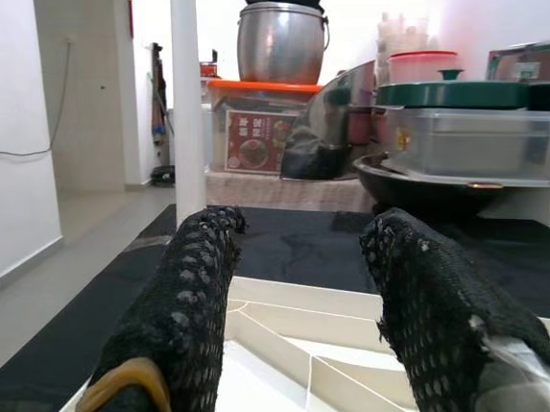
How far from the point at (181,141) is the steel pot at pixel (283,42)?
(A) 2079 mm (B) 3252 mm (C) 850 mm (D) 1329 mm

C

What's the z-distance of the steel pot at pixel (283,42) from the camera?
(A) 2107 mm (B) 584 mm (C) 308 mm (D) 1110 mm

D

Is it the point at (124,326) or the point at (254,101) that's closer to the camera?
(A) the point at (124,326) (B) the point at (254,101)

A

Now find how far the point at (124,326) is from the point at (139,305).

4 mm

